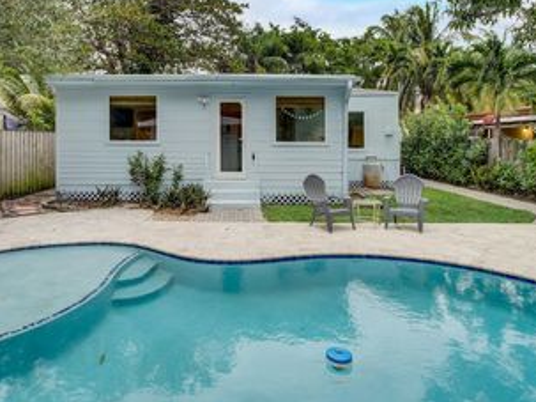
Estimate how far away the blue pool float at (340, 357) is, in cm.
436.3
